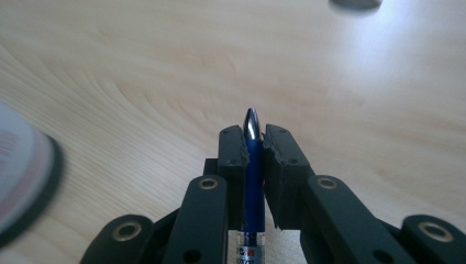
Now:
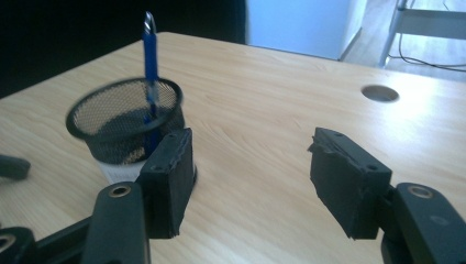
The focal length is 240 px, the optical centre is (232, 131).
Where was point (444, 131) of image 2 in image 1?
[441, 55]
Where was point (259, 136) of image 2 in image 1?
[172, 91]
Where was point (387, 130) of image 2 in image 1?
[362, 61]
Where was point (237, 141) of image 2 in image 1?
[137, 102]
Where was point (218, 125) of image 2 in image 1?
[109, 78]
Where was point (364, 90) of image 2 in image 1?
[331, 1]
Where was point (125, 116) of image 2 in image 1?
out of view
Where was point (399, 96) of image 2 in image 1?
[380, 5]
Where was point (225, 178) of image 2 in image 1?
[109, 172]
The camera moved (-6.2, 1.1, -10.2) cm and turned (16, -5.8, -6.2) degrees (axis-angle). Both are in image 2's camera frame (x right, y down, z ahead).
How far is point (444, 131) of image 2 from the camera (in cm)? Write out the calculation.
In image 1: (441, 55)
Lens distortion: small
With the camera's turn undone = (441, 55) rotated by (-16, 5.8, 6.2) degrees = (483, 146)
Shift in x = 483 - 444 = 39 px
Pixels from centre = 483 - 232 = 251 px
Depth = (focal length * move right - pixels from centre * move ahead) / shift = (240 * (-6.2) - 251 * (-10.2)) / 39 = (-1488 - (-2560.2)) / 39 = 1072.2 / 39 = 27.5 cm
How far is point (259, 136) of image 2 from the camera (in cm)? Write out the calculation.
In image 1: (172, 91)
Lens distortion: small
With the camera's turn undone = (172, 91) rotated by (-16, 5.8, 6.2) degrees = (199, 154)
Shift in x = 199 - 259 = -60 px
Pixels from centre = 199 - 232 = -33 px
Depth = (focal length * move right - pixels from centre * move ahead) / shift = (240 * (-6.2) - (-33) * (-10.2)) / (-60) = (-1488 - 336.6) / (-60) = -1824.6 / (-60) = 30.4 cm
